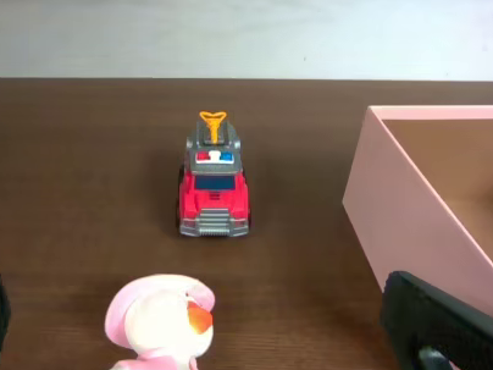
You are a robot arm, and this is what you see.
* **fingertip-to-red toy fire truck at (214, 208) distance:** 23 centimetres
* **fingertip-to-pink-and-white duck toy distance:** 15 centimetres
